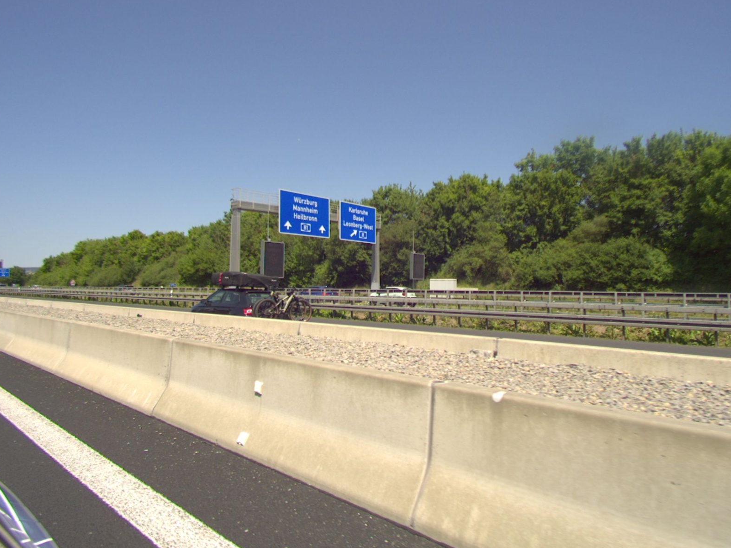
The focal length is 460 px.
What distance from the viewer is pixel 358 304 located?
1192 centimetres

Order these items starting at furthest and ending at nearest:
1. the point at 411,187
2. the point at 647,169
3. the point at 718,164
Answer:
1. the point at 411,187
2. the point at 647,169
3. the point at 718,164

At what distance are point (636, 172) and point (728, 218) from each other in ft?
30.5

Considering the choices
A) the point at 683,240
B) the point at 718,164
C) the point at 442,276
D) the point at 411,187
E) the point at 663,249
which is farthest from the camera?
the point at 411,187

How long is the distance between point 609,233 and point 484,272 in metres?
11.1

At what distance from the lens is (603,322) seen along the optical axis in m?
16.3

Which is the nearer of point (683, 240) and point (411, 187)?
point (683, 240)

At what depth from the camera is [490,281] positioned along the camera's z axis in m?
43.2

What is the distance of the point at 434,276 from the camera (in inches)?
1899

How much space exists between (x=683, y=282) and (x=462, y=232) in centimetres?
1995

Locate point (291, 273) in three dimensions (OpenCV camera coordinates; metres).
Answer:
(-1.92, -0.02, 12.02)

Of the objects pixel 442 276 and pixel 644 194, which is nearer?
pixel 644 194

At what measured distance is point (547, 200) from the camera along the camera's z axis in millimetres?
39891

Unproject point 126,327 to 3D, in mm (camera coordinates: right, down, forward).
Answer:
(-4583, 994, 8920)

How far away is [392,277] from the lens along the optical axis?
1946 inches

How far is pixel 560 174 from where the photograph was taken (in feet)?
131

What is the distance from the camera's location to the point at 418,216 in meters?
50.2

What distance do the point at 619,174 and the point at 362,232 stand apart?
22679 mm

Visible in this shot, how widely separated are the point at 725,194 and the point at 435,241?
2540 centimetres

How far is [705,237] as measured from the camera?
30.3 m

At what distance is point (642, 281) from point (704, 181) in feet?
25.7

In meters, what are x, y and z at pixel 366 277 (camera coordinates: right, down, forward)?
(0.14, 0.37, 53.24)

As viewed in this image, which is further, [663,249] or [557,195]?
[557,195]
